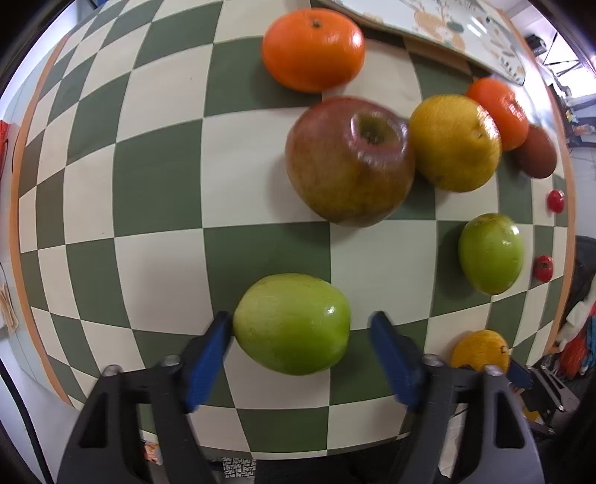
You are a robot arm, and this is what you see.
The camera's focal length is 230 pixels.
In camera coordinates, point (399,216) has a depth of 136 millimetres.
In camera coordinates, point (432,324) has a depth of 149 millimetres.
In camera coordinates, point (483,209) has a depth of 139 millimetres.
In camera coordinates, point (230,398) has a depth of 149 millimetres.
